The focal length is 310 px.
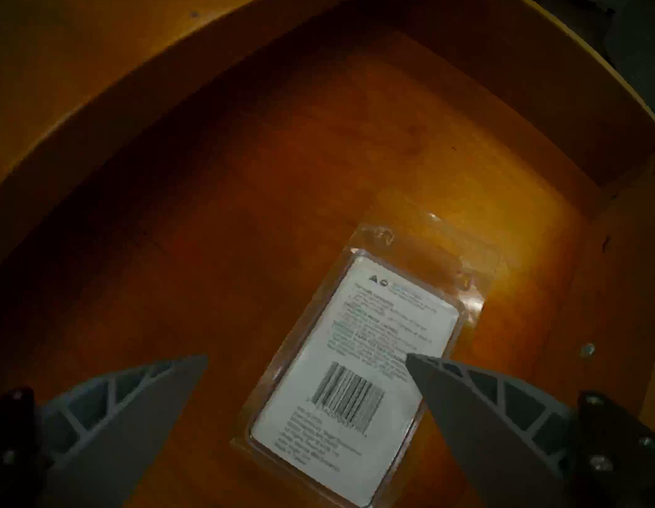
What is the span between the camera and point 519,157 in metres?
0.211

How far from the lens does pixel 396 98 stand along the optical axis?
20.9 cm

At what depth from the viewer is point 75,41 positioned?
6.3 centimetres

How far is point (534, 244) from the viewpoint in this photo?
0.187 m

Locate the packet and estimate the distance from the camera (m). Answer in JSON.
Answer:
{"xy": [358, 380], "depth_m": 0.128}

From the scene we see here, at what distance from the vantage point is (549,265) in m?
0.185

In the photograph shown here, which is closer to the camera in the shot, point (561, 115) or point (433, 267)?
point (433, 267)

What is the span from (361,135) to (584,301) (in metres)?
0.165

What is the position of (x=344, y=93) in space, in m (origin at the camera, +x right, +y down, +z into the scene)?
(0.012, -0.109, 0.203)

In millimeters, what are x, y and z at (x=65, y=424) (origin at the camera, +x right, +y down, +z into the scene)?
(-60, 38, 53)

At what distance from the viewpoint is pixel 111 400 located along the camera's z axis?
0.204ft

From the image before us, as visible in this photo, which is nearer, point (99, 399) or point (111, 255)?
point (99, 399)

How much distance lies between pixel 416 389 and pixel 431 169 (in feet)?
0.436

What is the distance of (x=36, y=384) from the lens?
0.375 feet

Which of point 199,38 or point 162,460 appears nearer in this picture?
point 199,38

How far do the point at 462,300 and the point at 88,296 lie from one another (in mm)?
198

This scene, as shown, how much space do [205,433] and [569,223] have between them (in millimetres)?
261

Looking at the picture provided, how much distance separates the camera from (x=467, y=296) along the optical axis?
16.7 cm
